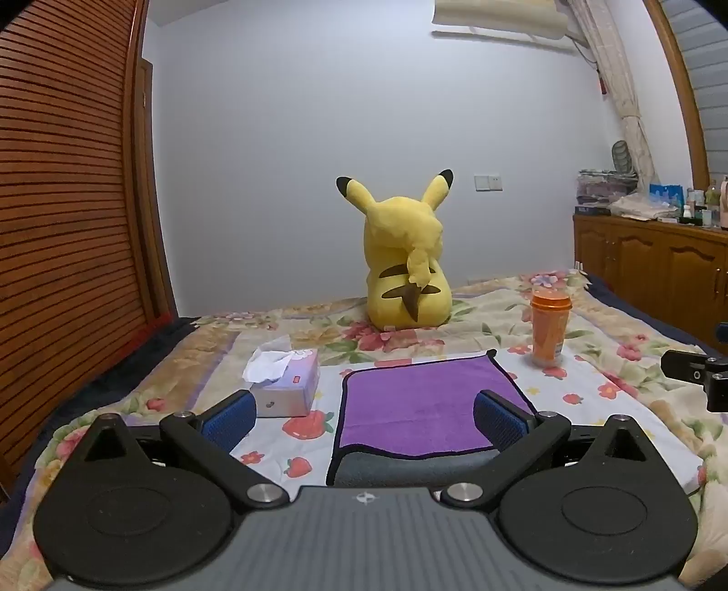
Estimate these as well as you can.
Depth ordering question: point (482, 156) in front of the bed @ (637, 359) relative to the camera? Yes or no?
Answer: No.
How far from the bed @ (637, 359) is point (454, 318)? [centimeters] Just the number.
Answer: 52.7
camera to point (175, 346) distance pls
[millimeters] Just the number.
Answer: 818
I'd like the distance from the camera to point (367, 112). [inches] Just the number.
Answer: 64.2
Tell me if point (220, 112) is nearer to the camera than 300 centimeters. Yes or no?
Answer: Yes.
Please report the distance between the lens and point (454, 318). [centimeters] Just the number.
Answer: 95.4
